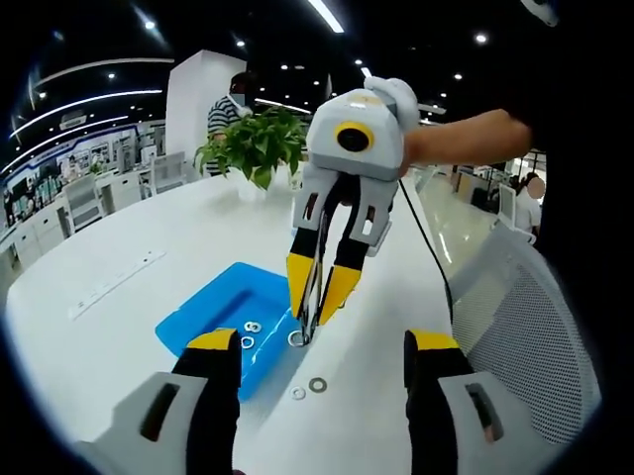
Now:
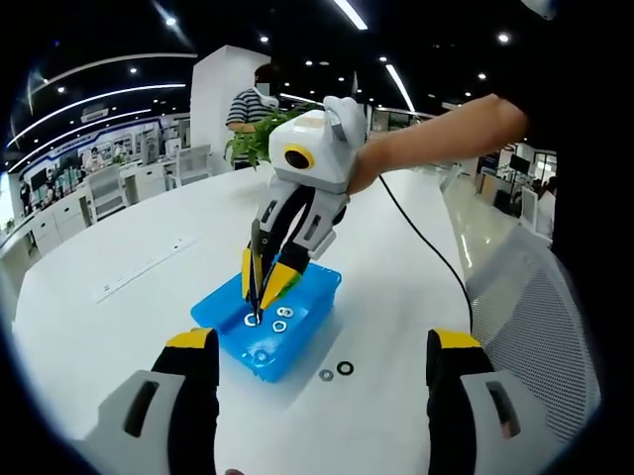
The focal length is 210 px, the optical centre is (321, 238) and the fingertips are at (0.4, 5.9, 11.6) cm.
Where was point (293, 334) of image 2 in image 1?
[265, 350]
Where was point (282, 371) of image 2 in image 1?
[253, 390]
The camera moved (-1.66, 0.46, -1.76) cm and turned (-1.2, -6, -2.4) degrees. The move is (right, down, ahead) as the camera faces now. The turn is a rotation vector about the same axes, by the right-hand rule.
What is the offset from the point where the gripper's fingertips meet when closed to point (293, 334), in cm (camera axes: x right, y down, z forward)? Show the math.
Match in image 1: (265, 350)
Lens distortion: too large to triangulate
Depth by eye: about 19.2 cm
Right of the camera: about -2.7 cm
Down from the camera: about 9.7 cm
From the fingertips = (right, down, depth) - fingertips = (-2.7, 9.7, 19.2) - (0.4, 5.9, 11.6) = (-3.1, 3.8, 7.6) cm
Would the fingertips close on that exact spot? no
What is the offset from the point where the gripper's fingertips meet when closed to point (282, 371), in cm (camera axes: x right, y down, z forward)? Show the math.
Match in image 1: (253, 390)
Lens distortion: too large to triangulate
Depth by eye: about 19.1 cm
Right of the camera: about -4.1 cm
Down from the camera: about 14.5 cm
From the fingertips = (right, down, depth) - fingertips = (-4.1, 14.5, 19.1) - (0.4, 5.9, 11.6) = (-4.5, 8.6, 7.5) cm
Would the fingertips close on that exact spot? no
